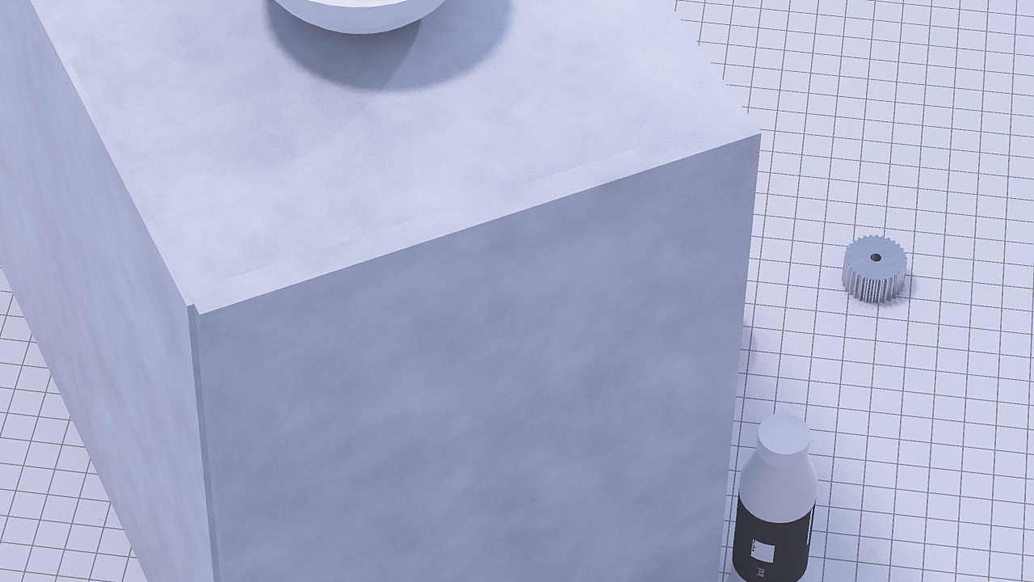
<question>the depth at the gear near (874, 269) (m)?</question>
<answer>Looking through the camera, the gear near (874, 269) is about 2.07 m away.</answer>
<question>In the actual world, the bottle near (775, 504) is how far from the gear near (874, 269) (m)?</question>
<answer>Measured in 3D, the distance from the bottle near (775, 504) to the gear near (874, 269) is 0.27 m.</answer>
<question>farther from camera: the spot at pixel (160, 230) than the spot at pixel (758, 536)? Answer yes or no.</question>
<answer>No.</answer>
<question>How far is the spot at pixel (97, 144) to the spot at pixel (73, 407) (m)?</question>
<answer>The distance of the spot at pixel (97, 144) from the spot at pixel (73, 407) is about 0.38 m.</answer>
<question>What's the z-distance of the bottle near (775, 504) from the camera (m)?</question>
<answer>Relative to the camera, the bottle near (775, 504) sits at a depth of 1.85 m.</answer>
<question>If I'm looking through this camera, how far away is the spot at pixel (750, 303) (m)?</question>
<answer>From the viewpoint of this photo, the spot at pixel (750, 303) is 2.08 m away.</answer>
<question>I need to know which is nearer the camera, the spot at pixel (97, 144) or the spot at pixel (865, 442).</question>
<answer>Comparing how far the spot at pixel (97, 144) and the spot at pixel (865, 442) are from the camera, the nearer is the spot at pixel (97, 144).</answer>
